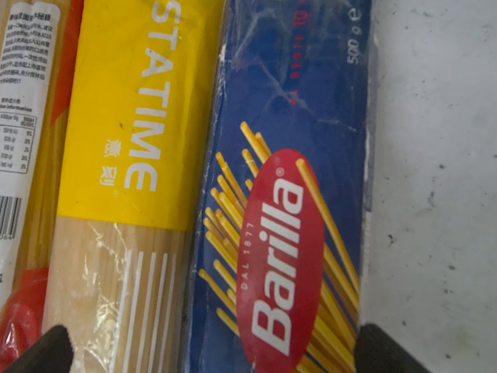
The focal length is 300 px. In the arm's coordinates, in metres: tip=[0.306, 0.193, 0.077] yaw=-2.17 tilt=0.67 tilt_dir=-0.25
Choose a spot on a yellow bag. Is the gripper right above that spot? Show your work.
Yellow bag: pixel (139, 94)
Going straight down, the gripper lands at: (229, 314)
Error right in the picture: about -0.046 m
Error up in the picture: about 0.094 m
Picture right, in the arm's axes = (cos(yaw), sin(yaw)) = (cos(-2.17), sin(-2.17)) = (-0.564, -0.826)
Picture up, in the arm's axes = (-sin(yaw), cos(yaw)) = (0.826, -0.564)
Move = error right * picture right + error up * picture up = -0.046 * (-0.564, -0.826) + 0.094 * (0.826, -0.564) = (0.104, -0.015) m
Target = tip + move = (0.306, 0.193) + (0.104, -0.015) = (0.410, 0.178) m
Length of the move = sqrt(0.104^2 + (-0.015)^2) = 0.105 m
Lined up (within 0.02 m)? 0.105 >= 0.02, so no
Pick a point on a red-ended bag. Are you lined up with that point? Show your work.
Red-ended bag: pixel (0, 119)
Going straight down, the gripper lands at: (229, 314)
Error right in the picture: about -0.124 m
Error up in the picture: about 0.086 m
Picture right, in the arm's axes = (cos(yaw), sin(yaw)) = (cos(-2.17), sin(-2.17)) = (-0.564, -0.826)
Picture up, in the arm's axes = (-sin(yaw), cos(yaw)) = (0.826, -0.564)
Move = error right * picture right + error up * picture up = -0.124 * (-0.564, -0.826) + 0.086 * (0.826, -0.564) = (0.141, 0.054) m
Target = tip + move = (0.306, 0.193) + (0.141, 0.054) = (0.447, 0.247) m
Length of the move = sqrt(0.141^2 + 0.054^2) = 0.151 m
Lined up (within 0.02 m)? 0.151 >= 0.02, so no
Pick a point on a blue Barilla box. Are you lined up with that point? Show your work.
Blue Barilla box: pixel (294, 119)
Going straight down, the gripper lands at: (229, 314)
Error right in the picture: about 0.029 m
Error up in the picture: about 0.073 m
Picture right, in the arm's axes = (cos(yaw), sin(yaw)) = (cos(-2.17), sin(-2.17)) = (-0.564, -0.826)
Picture up, in the arm's axes = (-sin(yaw), cos(yaw)) = (0.826, -0.564)
Move = error right * picture right + error up * picture up = 0.029 * (-0.564, -0.826) + 0.073 * (0.826, -0.564) = (0.044, -0.065) m
Target = tip + move = (0.306, 0.193) + (0.044, -0.065) = (0.350, 0.128) m
Length of the move = sqrt(0.044^2 + (-0.065)^2) = 0.078 m
Lined up (within 0.02 m)? 0.078 >= 0.02, so no
